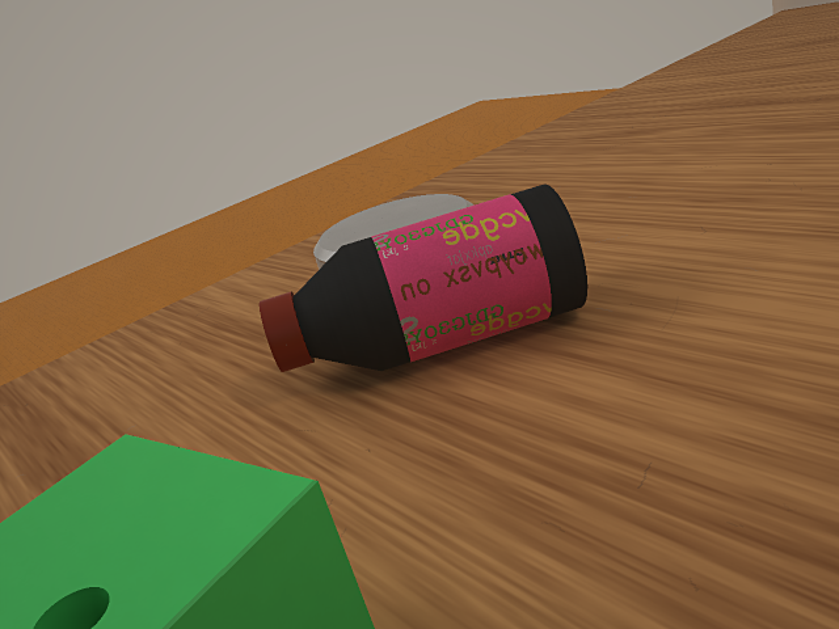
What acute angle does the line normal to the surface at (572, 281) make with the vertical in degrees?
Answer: 80 degrees
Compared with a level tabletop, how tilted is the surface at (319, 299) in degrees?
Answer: 49 degrees
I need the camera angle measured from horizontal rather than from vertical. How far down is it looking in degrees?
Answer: 24 degrees
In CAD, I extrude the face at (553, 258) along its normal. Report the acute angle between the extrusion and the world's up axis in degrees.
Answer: 76 degrees
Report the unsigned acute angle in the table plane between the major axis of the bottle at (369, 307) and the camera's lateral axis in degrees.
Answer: 11 degrees
